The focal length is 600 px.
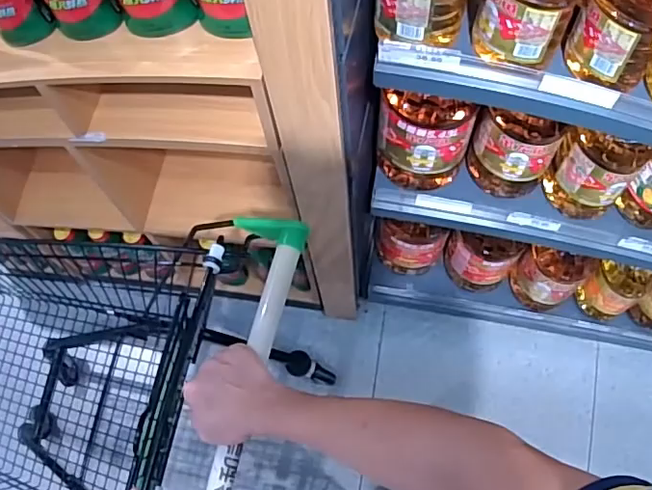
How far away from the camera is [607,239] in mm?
1043

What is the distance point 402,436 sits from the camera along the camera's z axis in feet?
1.329

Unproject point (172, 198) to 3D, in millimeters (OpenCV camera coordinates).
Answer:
(-315, -102, 1201)

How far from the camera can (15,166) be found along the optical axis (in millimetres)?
1187

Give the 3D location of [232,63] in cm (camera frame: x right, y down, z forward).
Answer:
(-11.0, -21.8, 68.0)

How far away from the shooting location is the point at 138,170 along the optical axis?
1.189 m

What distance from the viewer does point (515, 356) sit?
1.454 metres

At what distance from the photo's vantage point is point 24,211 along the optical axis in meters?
1.248

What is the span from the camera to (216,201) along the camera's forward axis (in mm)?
1189

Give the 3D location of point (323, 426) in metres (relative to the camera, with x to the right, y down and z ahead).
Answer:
(-0.003, 0.148, 0.470)

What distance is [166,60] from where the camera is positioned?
2.255 feet

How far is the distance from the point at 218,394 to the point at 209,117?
0.428 metres

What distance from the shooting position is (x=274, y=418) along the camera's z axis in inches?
20.18
